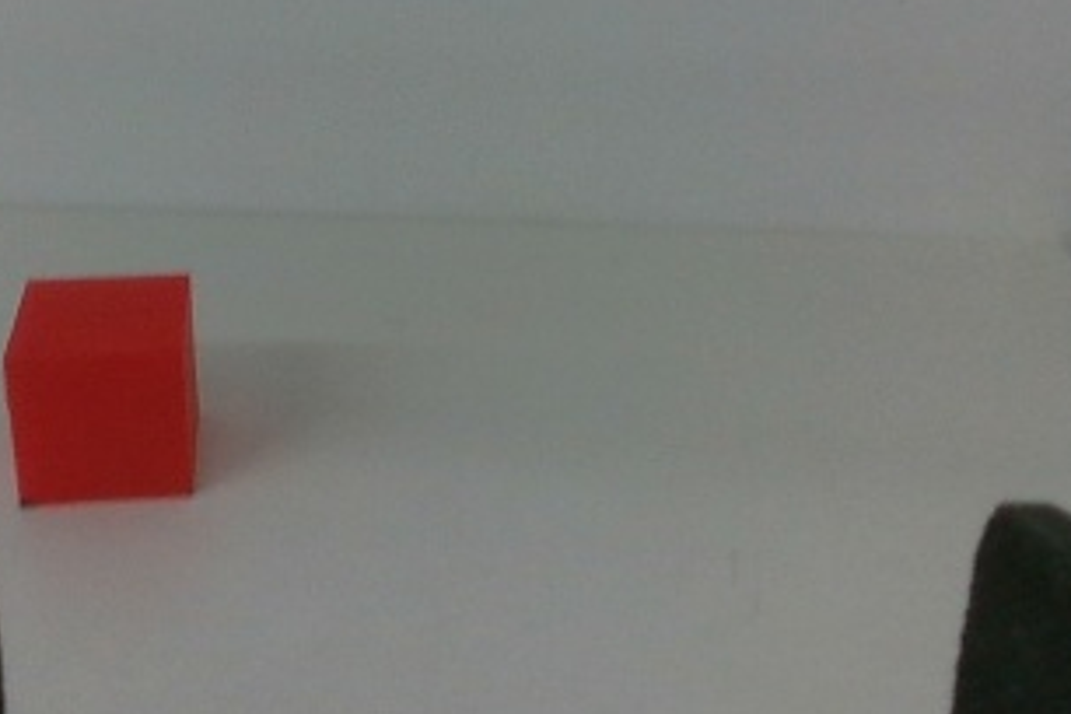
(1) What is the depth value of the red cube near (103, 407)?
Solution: 45.4 cm
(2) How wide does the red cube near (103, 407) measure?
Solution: 5.2 cm
